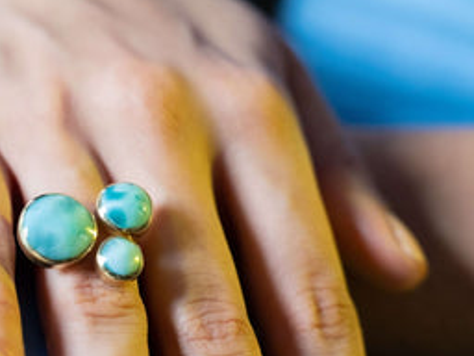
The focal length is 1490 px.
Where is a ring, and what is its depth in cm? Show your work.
Pixel: (80, 230)
Endpoints: (17, 232), (149, 227)
Size in pixels = √((149 - 17)² + (232 - 227)²) = 132 px
Physical size ≈ 2.1 cm
Depth = focal length · physical size / size in pixels = 1490 · 2.1 / 132 = 23.7 cm
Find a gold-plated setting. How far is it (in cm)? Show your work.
Pixel: (56, 230)
Endpoints: (17, 225), (97, 236)
Size in pixels = √((97 - 17)² + (236 - 225)²) = 81 px
Physical size ≈ 1.3 cm
Depth = focal length · physical size / size in pixels = 1490 · 1.3 / 81 = 23.9 cm
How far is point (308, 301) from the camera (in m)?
0.249
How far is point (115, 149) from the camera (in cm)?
26.0
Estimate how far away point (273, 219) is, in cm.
25.6
